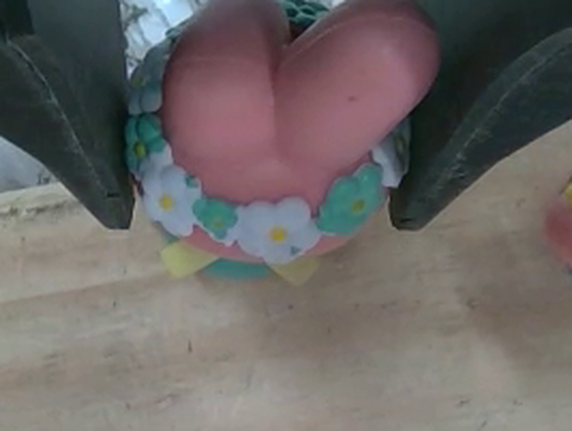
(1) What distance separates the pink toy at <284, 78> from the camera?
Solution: 11.1 cm
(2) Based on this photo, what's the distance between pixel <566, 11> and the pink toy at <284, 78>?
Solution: 4.6 cm
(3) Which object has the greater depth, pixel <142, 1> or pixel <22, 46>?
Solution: pixel <142, 1>
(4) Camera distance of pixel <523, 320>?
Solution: 19.1 cm
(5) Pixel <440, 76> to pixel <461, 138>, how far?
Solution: 0.9 cm
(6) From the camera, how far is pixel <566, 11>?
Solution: 7.2 cm
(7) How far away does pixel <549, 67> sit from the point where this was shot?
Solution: 8.4 cm
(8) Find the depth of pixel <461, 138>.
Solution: 10.5 cm
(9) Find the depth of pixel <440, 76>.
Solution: 10.9 cm
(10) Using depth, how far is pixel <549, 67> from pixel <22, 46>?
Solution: 4.9 cm
